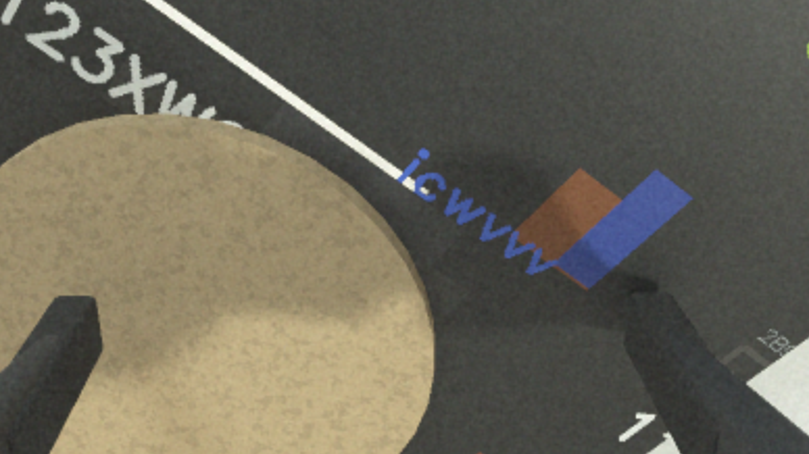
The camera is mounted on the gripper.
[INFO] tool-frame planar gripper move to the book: right 0.7 inches, up 1.7 inches
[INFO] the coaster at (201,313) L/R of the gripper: left
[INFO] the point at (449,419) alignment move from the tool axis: right 0.6 inches, down 1.1 inches
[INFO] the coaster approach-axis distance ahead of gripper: 0.3 inches
